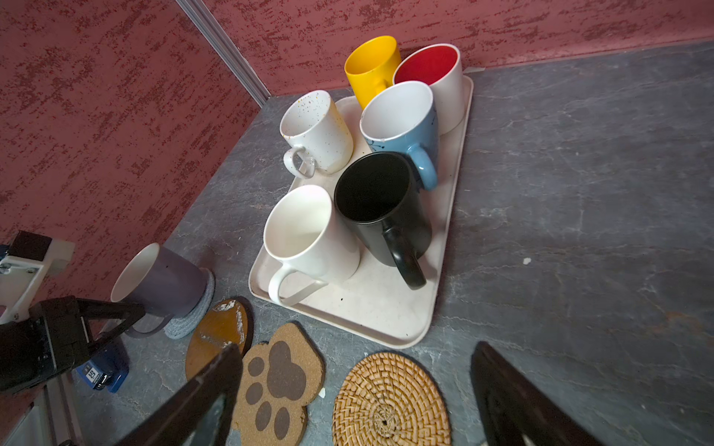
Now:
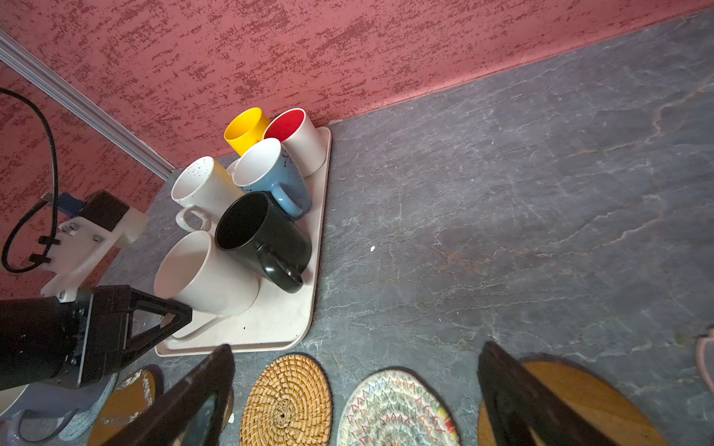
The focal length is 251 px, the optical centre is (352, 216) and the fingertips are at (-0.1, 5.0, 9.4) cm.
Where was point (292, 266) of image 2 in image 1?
[415, 253]
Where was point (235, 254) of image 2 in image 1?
[354, 224]
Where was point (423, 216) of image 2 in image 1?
[625, 240]
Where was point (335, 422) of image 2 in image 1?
out of view
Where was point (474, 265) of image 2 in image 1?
out of view
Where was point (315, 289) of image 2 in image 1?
[438, 288]
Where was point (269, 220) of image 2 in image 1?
[406, 196]
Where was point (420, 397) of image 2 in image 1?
out of view
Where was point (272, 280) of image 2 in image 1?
[395, 267]
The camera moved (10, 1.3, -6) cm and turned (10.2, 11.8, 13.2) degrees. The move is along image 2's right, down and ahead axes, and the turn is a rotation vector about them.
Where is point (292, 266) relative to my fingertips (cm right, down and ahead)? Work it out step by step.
In image 1: (415, 253)
Lens distortion: small
Corrected for the turn = (415, 253) rotated by (-10.2, -11.8, -13.2) degrees = (376, 288)
Shift in x = 376 - 292 = 84 px
Pixels from centre = 376 - 352 = 24 px
Depth = (focal length * move right - pixels from centre * move ahead) / shift = (251 * 10 - 24 * (-6)) / 84 = (2510 - (-144)) / 84 = 2654 / 84 = 31.6 cm
Right of the camera: about -7.5 cm
Down from the camera: about 5.9 cm
From the fingertips = (right, down, depth) - fingertips = (-7.5, 5.9, 31.6) - (-0.1, 5.0, 9.4) = (-7.4, 0.9, 22.2) cm
Between the fingers? no
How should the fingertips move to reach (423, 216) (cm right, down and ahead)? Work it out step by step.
In image 1: (625, 240)
Lens distortion: small
Corrected for the turn = (625, 240) rotated by (-10.2, -11.8, -13.2) degrees = (537, 229)
Shift in x = 537 - 423 = 114 px
Pixels from centre = 537 - 352 = 185 px
Depth = (focal length * move right - pixels from centre * move ahead) / shift = (251 * 10 - 185 * (-6)) / 114 = (2510 - (-1110)) / 114 = 3620 / 114 = 31.8 cm
Right of the camera = (x - centre x) * depth / focal length = (423 - 352) * 31.8 / 251 = 9.0 cm
Down from the camera = (y - centre y) * depth / focal length = (216 - 216) * 31.8 / 251 = 0.0 cm
From the fingertips = (right, down, depth) - fingertips = (9.0, 0.0, 31.8) - (-0.1, 5.0, 9.4) = (9.1, -5.0, 22.4) cm
Between the fingers? no
